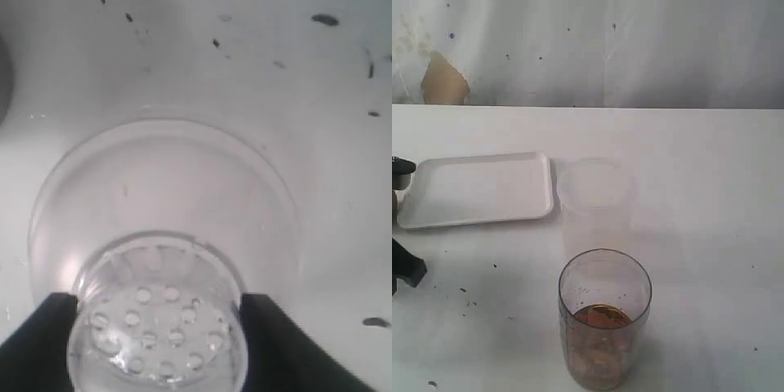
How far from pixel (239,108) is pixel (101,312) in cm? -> 11.0 cm
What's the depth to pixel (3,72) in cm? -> 17.0 cm
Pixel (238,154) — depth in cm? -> 18.8 cm
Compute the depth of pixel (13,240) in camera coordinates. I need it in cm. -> 19.8 cm
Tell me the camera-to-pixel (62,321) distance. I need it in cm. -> 10.5 cm
